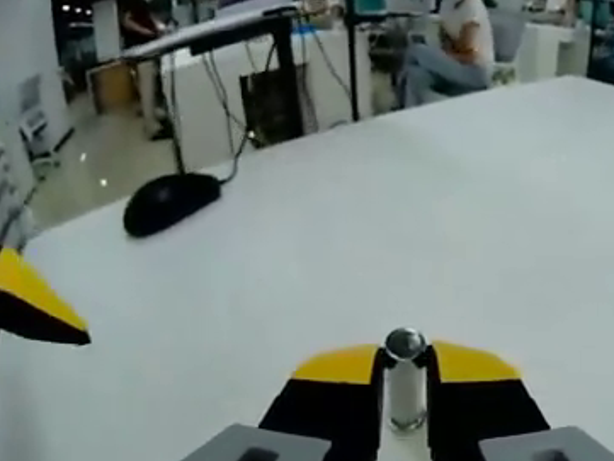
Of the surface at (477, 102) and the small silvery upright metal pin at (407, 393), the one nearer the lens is the small silvery upright metal pin at (407, 393).
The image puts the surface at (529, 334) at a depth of 17.3 centimeters.
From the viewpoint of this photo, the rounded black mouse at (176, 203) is 33.7 centimeters away.
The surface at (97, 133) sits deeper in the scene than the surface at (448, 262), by 347.5 centimeters.
